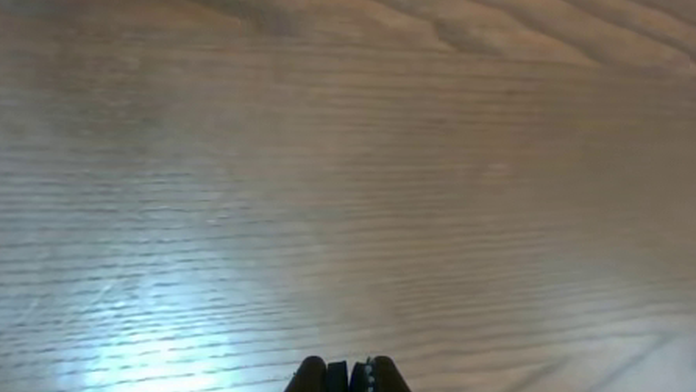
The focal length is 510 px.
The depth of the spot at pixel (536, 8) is 24.1 cm.
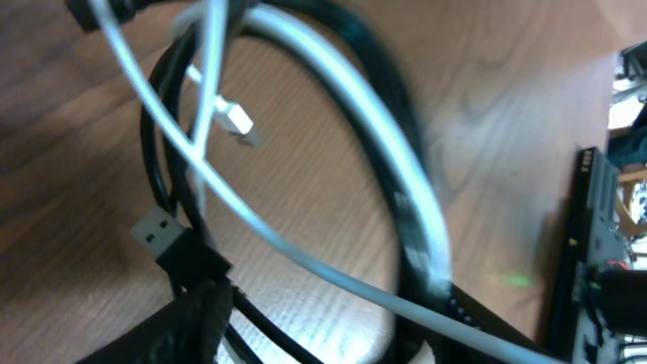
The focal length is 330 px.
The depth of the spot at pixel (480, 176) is 32.4 cm.
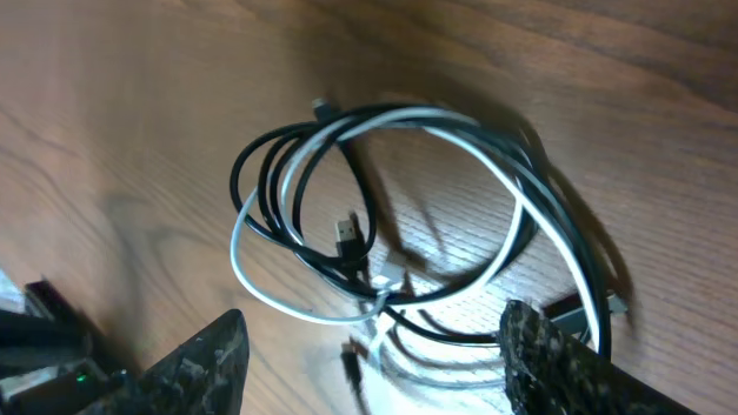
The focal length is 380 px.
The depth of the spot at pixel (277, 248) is 28.5 cm.
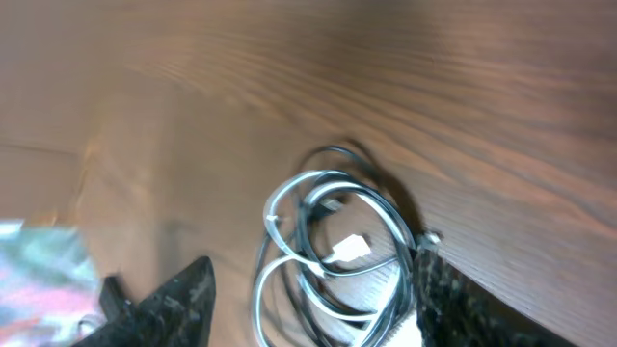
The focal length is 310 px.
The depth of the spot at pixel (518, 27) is 21.4 cm.
